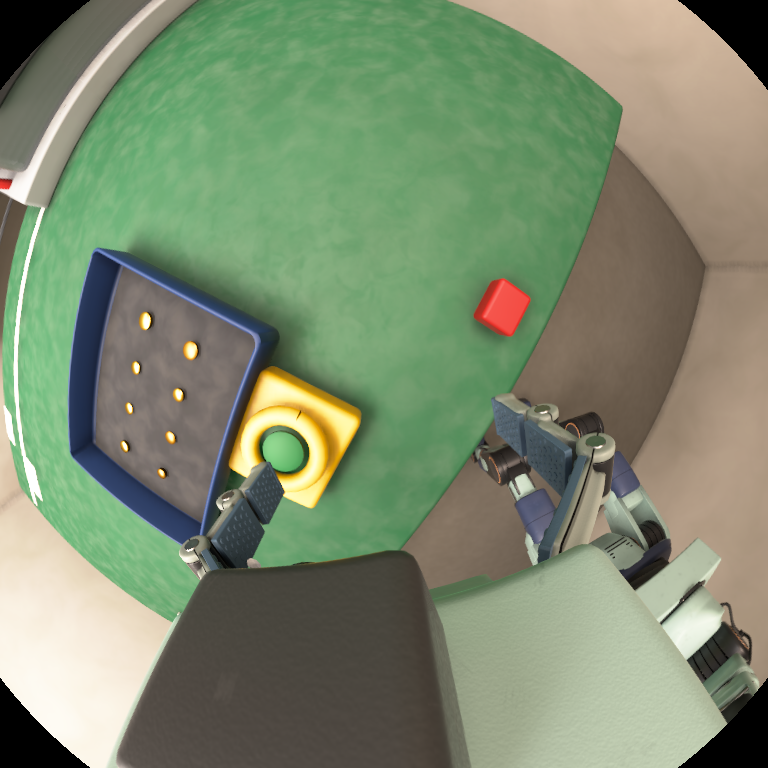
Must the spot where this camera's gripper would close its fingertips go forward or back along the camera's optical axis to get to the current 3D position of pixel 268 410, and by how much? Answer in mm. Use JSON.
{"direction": "forward", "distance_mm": 150}

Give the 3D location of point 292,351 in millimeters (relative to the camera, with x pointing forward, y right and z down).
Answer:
(367, -120, -43)

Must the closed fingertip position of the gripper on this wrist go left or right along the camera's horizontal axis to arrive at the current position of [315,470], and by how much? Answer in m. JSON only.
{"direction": "left", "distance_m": 0.080}

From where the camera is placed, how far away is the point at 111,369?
0.348 meters

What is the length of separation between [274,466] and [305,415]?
0.079 meters

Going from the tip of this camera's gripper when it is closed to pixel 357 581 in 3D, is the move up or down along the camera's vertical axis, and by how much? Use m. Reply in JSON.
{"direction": "up", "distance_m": 0.018}

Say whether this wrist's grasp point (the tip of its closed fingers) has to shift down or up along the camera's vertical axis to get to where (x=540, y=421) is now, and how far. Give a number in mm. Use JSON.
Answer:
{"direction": "up", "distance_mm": 22}

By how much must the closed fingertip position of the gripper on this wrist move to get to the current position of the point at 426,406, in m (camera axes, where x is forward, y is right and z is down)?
(0.224, 0.059, -0.009)

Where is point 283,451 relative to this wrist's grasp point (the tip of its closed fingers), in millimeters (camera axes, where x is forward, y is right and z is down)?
(158, -118, 41)

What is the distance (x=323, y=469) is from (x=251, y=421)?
0.338 ft

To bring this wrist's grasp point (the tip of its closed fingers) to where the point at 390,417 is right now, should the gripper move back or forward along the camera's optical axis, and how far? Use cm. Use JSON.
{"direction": "forward", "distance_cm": 22.6}

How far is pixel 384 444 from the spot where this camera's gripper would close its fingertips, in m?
0.239

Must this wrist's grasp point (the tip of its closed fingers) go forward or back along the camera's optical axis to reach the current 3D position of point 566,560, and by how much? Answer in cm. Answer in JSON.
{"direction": "back", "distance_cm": 13.1}

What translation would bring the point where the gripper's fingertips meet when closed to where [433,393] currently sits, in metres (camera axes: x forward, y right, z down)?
(0.220, 0.067, -0.026)

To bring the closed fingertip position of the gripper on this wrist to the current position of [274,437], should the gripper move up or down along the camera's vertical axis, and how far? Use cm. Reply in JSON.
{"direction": "down", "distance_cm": 2.4}

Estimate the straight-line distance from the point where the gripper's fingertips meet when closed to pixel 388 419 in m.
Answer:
0.226

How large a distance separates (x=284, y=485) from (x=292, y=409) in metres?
0.097

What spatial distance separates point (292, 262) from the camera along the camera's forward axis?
0.339 m

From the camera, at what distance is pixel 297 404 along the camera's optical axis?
0.338 meters

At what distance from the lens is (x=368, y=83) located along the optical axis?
27.0cm
